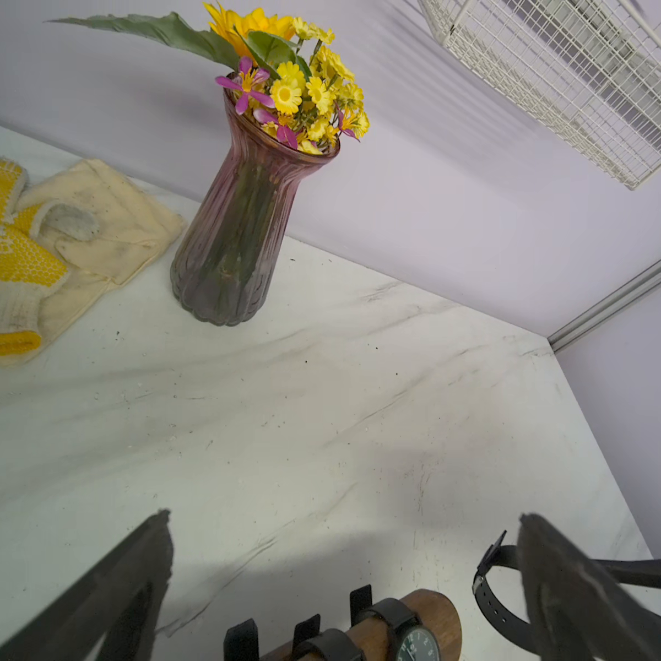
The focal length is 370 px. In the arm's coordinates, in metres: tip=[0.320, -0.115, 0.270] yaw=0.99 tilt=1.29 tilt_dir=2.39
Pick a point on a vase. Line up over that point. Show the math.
Vase: pixel (232, 244)
Where the gripper would land: (162, 646)
Gap right in the image ≈ -0.047 m, after correcting for the viewing angle (in raw pixels, the point is right of the landing spot)
Gap up in the image ≈ 0.262 m
Image right, in the arm's axes = (cos(yaw), sin(yaw)) = (cos(0.99), sin(0.99)) = (0.549, 0.836)
Image up, in the arm's axes = (-sin(yaw), cos(yaw)) = (-0.836, 0.549)
Move = gap right × image right + gap up × image up = -0.047 × (0.549, 0.836) + 0.262 × (-0.836, 0.549) = (-0.245, 0.105) m
Goal = tip + move = (0.320, -0.115) + (-0.245, 0.105) = (0.075, -0.010) m
Distance to move = √((-0.245)² + 0.105²) = 0.267 m
Lined up before the move (within 0.02 m)? 0.267 ≥ 0.02, so no
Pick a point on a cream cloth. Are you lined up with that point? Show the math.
Cream cloth: pixel (140, 223)
Where the gripper would land: (162, 646)
Gap right in the image ≈ -0.142 m
Gap up in the image ≈ 0.340 m
Image right, in the arm's axes = (cos(yaw), sin(yaw)) = (cos(0.99), sin(0.99)) = (0.549, 0.836)
Image up, in the arm's axes = (-sin(yaw), cos(yaw)) = (-0.836, 0.549)
Move = gap right × image right + gap up × image up = -0.142 × (0.549, 0.836) + 0.340 × (-0.836, 0.549) = (-0.362, 0.068) m
Goal = tip + move = (0.320, -0.115) + (-0.362, 0.068) = (-0.042, -0.047) m
Distance to move = √((-0.362)² + 0.068²) = 0.368 m
Lined up (within 0.02 m)? 0.368 ≥ 0.02, so no
